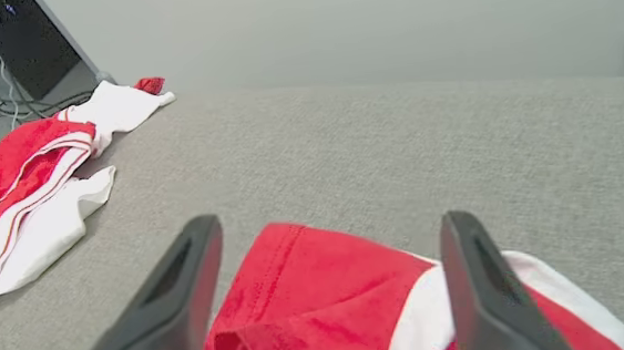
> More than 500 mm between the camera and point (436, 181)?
No.
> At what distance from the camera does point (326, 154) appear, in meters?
Roughly 0.387 m.
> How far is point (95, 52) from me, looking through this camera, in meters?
Roughly 1.051 m.
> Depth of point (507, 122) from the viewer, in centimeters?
Roughly 34.5 cm.
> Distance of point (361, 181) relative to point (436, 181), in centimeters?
Roughly 4.9 cm.
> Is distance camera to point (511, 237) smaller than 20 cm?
No.
